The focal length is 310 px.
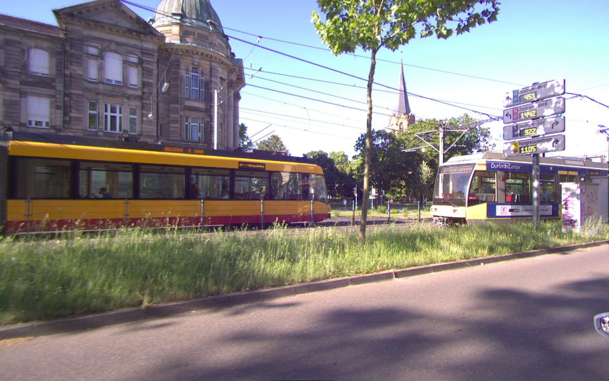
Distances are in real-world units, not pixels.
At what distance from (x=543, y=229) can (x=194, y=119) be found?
124ft

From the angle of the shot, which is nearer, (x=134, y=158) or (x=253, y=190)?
(x=134, y=158)

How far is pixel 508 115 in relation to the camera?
37.0 feet

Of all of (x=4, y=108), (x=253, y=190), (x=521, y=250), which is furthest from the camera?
(x=4, y=108)

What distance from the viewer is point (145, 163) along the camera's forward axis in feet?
44.4

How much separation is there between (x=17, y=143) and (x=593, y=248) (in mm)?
17525

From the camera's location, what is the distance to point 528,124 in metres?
10.7

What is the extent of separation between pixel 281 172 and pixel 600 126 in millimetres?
19363

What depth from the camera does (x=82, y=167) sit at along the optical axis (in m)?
10.5

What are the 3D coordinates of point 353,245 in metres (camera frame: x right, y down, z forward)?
(0.98, 1.06, 6.49)

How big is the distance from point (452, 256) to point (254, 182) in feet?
38.3

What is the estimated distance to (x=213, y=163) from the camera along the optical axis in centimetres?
1272

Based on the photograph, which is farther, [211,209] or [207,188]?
[207,188]

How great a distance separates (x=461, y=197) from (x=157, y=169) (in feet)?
45.0

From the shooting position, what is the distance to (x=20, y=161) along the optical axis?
9.72 meters

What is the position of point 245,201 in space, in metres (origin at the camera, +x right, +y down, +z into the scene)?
(-2.63, 0.36, 13.51)

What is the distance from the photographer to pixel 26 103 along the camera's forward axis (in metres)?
27.7

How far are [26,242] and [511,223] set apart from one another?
1233 centimetres

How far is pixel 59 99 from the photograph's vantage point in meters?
28.6

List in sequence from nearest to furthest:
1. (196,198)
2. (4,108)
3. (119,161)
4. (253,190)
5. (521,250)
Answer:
(521,250)
(119,161)
(196,198)
(253,190)
(4,108)

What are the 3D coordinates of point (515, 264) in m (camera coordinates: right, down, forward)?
(4.36, 1.44, 6.54)

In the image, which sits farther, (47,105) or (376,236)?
(47,105)

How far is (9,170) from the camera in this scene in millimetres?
9579
